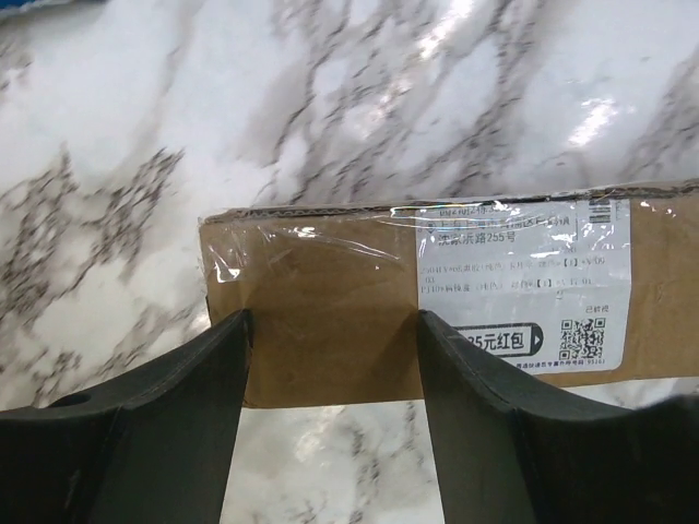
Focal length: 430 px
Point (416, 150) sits 8.5 inches from the camera.
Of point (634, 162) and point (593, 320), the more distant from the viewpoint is point (634, 162).
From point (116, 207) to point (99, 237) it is 0.7 inches.
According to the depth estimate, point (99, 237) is 8.6 inches from the camera.
